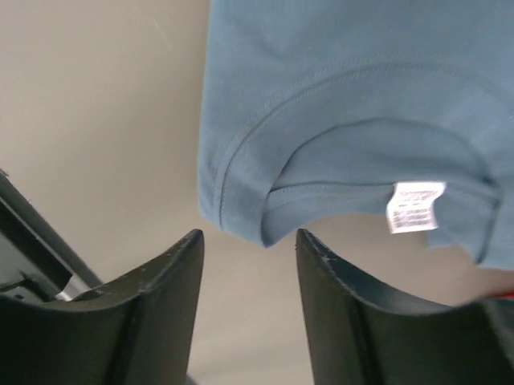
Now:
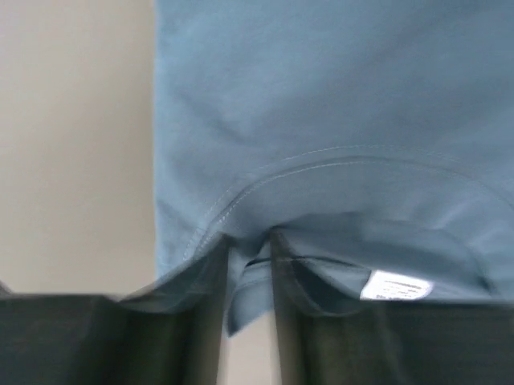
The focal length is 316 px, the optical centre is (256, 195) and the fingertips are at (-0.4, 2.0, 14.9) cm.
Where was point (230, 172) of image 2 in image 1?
[269, 89]
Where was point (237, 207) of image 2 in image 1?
[269, 124]
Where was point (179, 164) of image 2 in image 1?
[227, 82]
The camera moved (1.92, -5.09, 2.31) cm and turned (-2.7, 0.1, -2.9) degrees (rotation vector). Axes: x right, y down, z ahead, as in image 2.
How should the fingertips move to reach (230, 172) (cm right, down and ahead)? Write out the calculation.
Match in image 1: (269, 89)
Lens distortion: small
Corrected for the turn = (269, 89) rotated by (2.7, -0.1, 2.9) degrees = (274, 73)
Parallax in y = 73 - 172 = -99 px
Pixels from centre = 73 - 195 = -122 px
Depth = (focal length · move down - pixels from centre · move ahead) / parallax = (316 · (-5.09) - (-122) · 2.31) / (-99) = (-1608.44 - (-281.82)) / (-99) = -1326.62 / (-99) = 13.4 cm
Right of the camera = (x - centre x) · depth / focal length = (230 - 256) · 13.4 / 316 = -1.1 cm
Down from the camera = (y - centre y) · depth / focal length = (172 - 195) · 13.4 / 316 = -1.0 cm
Offset = (right, down, depth) - fingertips = (-1.1, -1.0, 13.4) - (-0.4, 2.0, 14.9) = (-0.7, -3.0, -1.5) cm
If I closed now, would that point be between the fingertips? no
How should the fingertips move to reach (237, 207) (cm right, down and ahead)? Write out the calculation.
Match in image 1: (269, 124)
Lens distortion: small
Corrected for the turn = (269, 124) rotated by (2.7, -0.1, 2.9) degrees = (273, 109)
Parallax in y = 109 - 207 = -98 px
Pixels from centre = 109 - 195 = -86 px
Depth = (focal length · move down - pixels from centre · move ahead) / parallax = (316 · (-5.09) - (-86) · 2.31) / (-98) = (-1608.44 - (-198.66)) / (-98) = -1409.78 / (-98) = 14.4 cm
Right of the camera = (x - centre x) · depth / focal length = (237 - 256) · 14.4 / 316 = -0.9 cm
Down from the camera = (y - centre y) · depth / focal length = (207 - 195) · 14.4 / 316 = 0.5 cm
Offset = (right, down, depth) - fingertips = (-0.9, 0.5, 14.4) - (-0.4, 2.0, 14.9) = (-0.5, -1.5, -0.5) cm
If I closed now, would that point be between the fingertips? maybe
